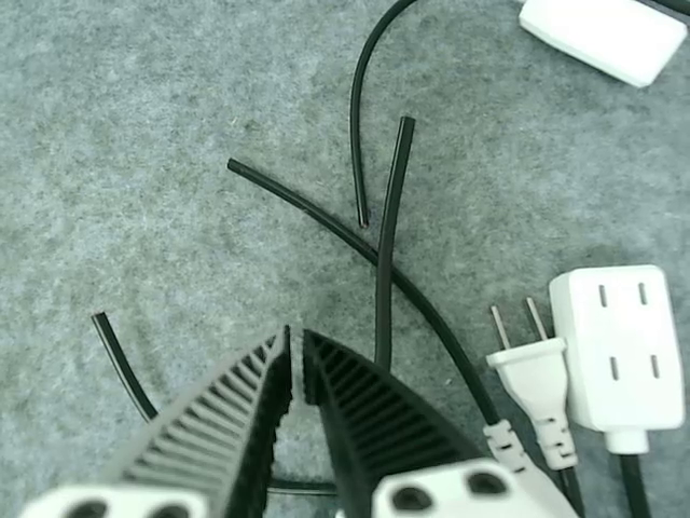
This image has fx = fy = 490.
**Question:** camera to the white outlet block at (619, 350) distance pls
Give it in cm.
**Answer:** That's 13.8 centimeters.

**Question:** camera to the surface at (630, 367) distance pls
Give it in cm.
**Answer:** That's 13.7 centimeters.

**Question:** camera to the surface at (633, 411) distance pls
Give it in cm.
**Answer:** That's 13.5 centimeters.

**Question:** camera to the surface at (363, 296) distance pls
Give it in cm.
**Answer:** That's 15.9 centimeters.

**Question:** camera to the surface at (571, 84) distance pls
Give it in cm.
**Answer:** That's 16.7 centimeters.

